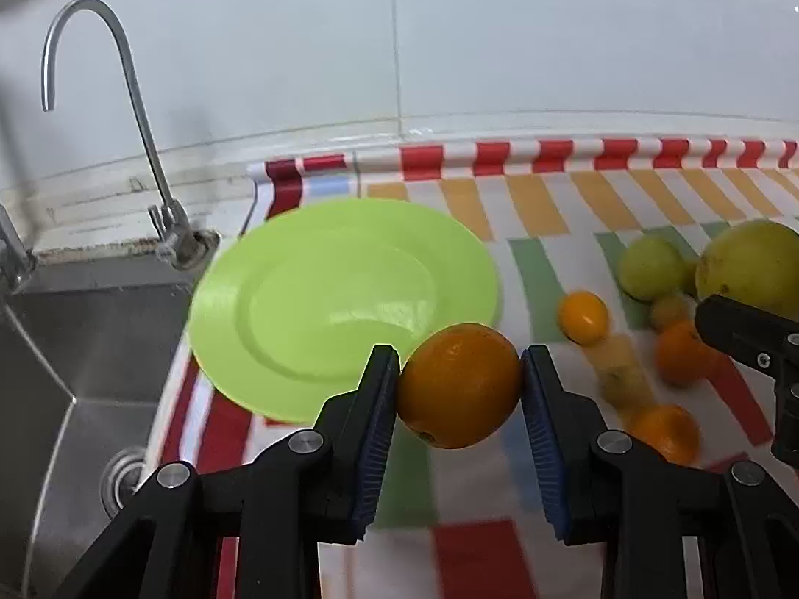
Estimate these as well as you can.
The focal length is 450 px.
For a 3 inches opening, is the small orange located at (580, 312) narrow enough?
yes
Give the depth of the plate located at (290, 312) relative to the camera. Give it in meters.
Roughly 0.30 meters from the viewpoint.
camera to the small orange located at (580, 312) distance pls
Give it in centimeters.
Roughly 28 centimeters from the viewpoint.
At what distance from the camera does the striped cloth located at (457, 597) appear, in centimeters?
The striped cloth located at (457, 597) sits about 16 centimeters away.
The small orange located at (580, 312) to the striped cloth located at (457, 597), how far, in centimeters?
18 centimeters or so.
